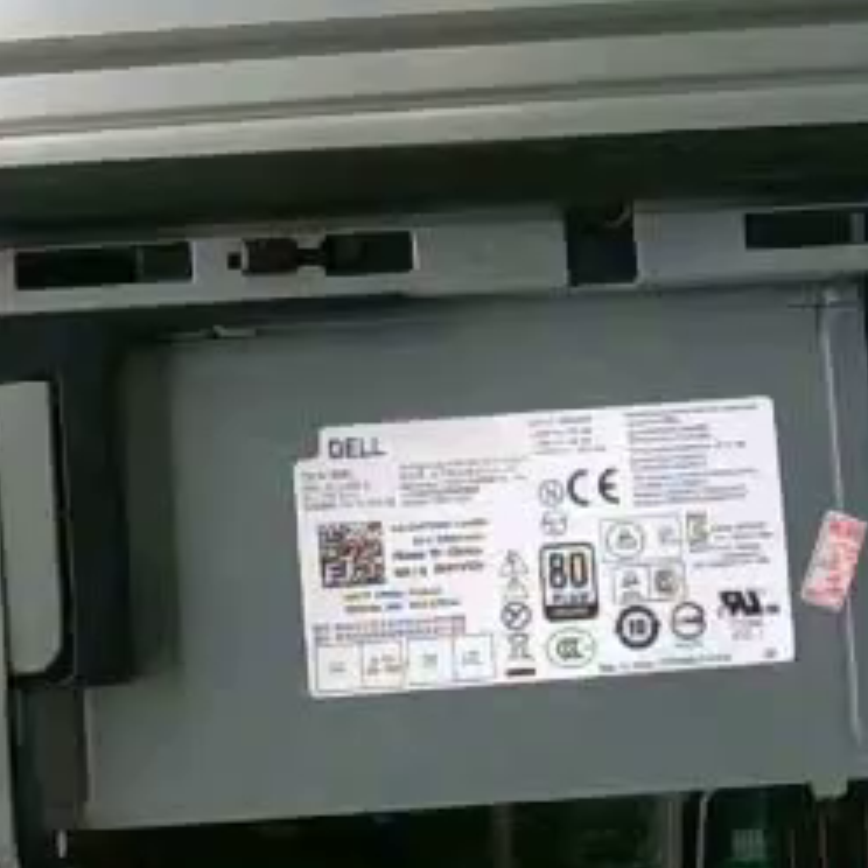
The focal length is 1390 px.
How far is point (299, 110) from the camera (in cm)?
38.5
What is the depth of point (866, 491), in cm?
22.2
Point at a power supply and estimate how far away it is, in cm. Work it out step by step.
Pixel: (467, 558)
Edges: (135, 571), (837, 532)
Apparent span = √((837 - 135)² + (571 - 532)²) = 703 px
Actual span ≈ 11.2 cm
Depth = focal length × actual span / apparent span = 1390 × 11.2 / 703 = 22.1 cm
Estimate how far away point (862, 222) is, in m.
0.215
